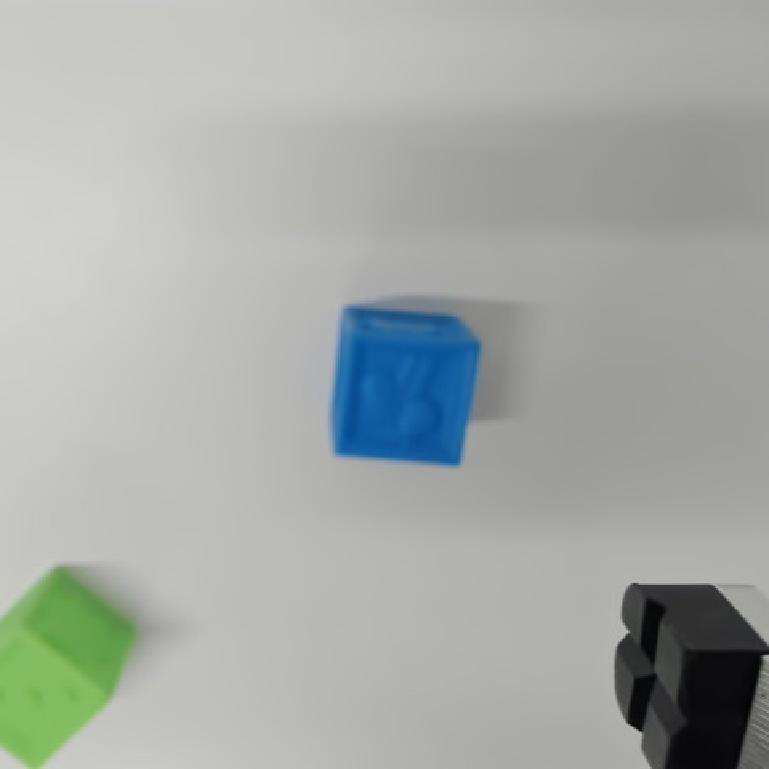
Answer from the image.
the blue plastic cube at x=407, y=364 aperture needed	6 cm
the green plastic cube at x=55, y=656 depth	36 cm
